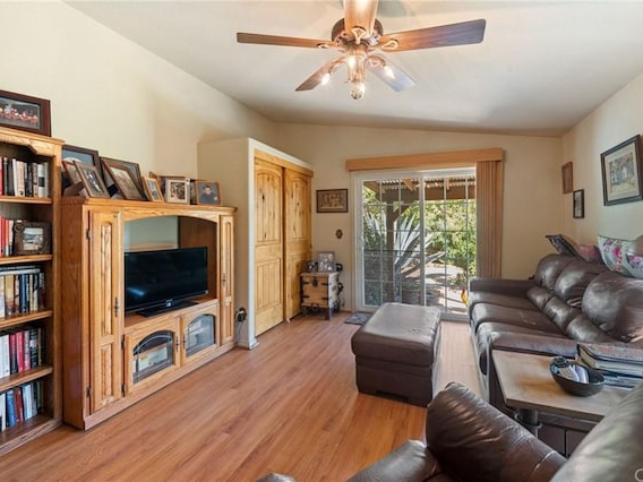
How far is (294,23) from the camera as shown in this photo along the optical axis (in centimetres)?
218

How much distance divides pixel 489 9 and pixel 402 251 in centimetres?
314

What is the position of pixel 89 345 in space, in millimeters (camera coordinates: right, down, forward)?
(-1477, 671, 2079)

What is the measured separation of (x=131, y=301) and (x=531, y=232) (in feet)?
14.5

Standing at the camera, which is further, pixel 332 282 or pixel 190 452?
pixel 332 282

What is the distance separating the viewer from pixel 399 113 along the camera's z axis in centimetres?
373

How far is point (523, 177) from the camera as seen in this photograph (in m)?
3.95

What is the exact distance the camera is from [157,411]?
226 cm

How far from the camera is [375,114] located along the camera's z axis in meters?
3.89

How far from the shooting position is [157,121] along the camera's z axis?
10.1ft

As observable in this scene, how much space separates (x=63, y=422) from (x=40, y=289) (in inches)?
34.6

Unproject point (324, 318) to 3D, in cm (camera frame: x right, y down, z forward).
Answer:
(5, 108, 441)

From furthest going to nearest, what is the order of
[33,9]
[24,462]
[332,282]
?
[332,282] > [33,9] > [24,462]

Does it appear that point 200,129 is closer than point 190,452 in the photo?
No

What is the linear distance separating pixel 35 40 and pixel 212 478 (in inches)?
116

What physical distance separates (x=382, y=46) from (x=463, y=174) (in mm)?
2846

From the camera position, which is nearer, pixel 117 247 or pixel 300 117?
pixel 117 247

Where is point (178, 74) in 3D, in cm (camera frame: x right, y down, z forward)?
(-143, -168, 324)

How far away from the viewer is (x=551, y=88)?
258 cm

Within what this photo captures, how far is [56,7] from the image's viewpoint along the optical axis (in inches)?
89.4

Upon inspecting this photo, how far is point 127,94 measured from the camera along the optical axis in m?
2.80

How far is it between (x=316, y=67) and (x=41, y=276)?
2615 millimetres

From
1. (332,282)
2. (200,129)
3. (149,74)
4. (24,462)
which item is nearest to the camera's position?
(24,462)
